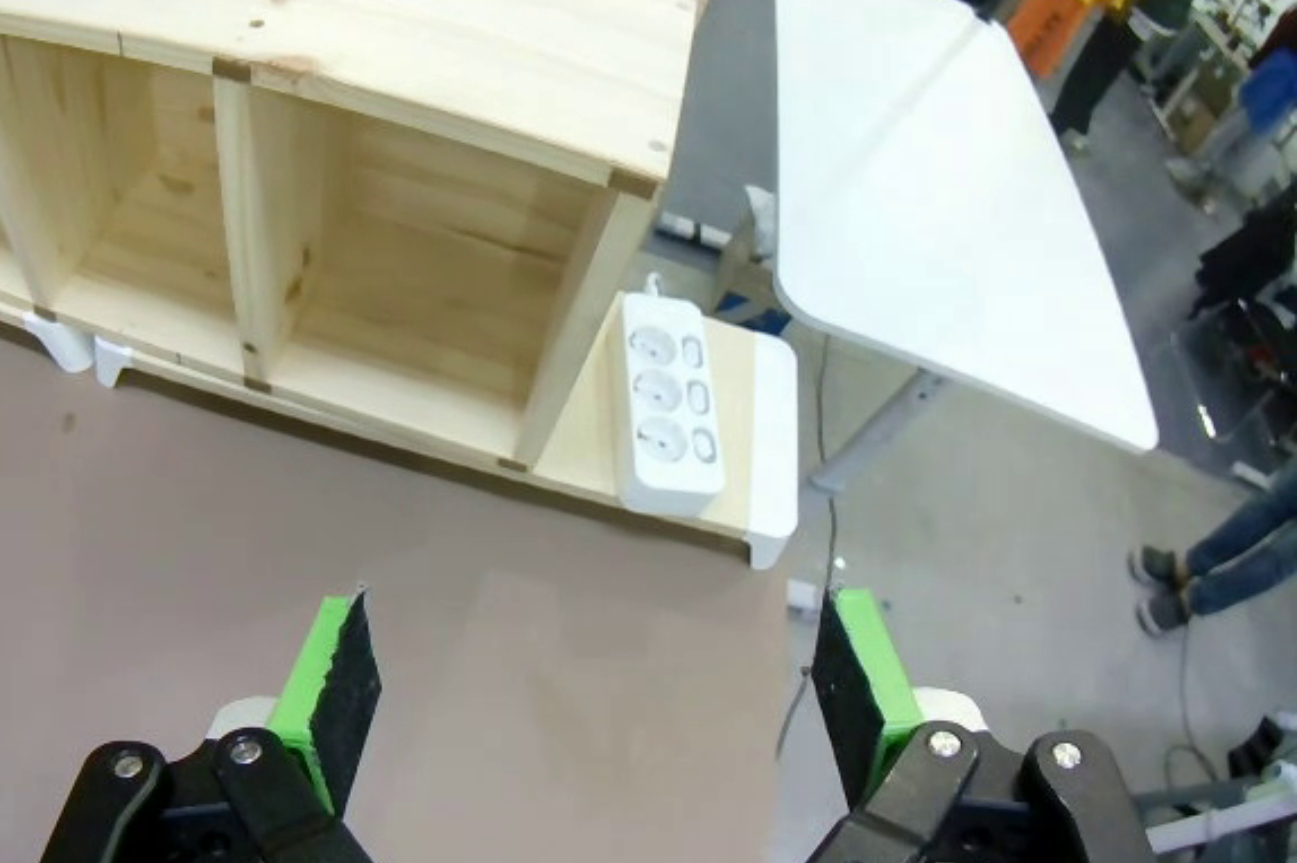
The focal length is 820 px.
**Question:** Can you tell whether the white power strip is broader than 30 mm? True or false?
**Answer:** true

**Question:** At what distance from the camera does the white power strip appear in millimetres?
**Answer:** Roughly 596 mm.

